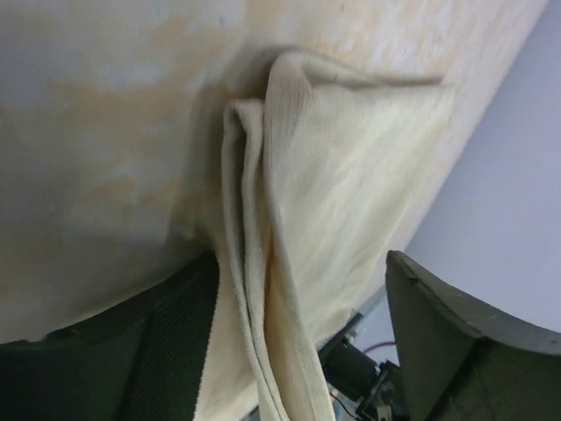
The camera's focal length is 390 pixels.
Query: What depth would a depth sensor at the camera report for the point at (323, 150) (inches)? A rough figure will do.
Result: 6 in
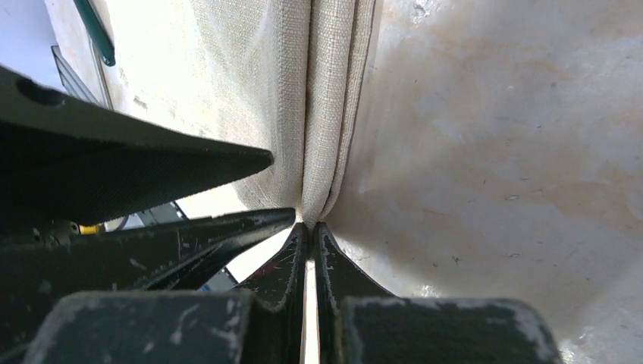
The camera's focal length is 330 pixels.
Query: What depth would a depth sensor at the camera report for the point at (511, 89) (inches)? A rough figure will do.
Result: 3 in
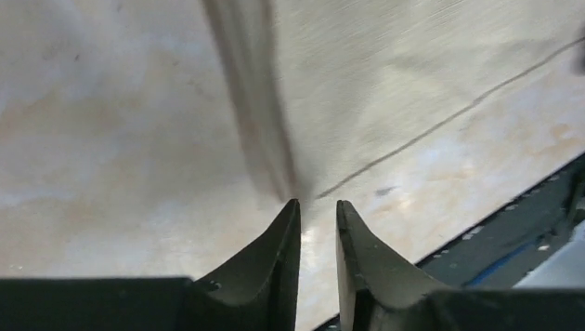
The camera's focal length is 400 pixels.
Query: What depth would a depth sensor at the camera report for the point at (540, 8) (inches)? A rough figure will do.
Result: 8 in
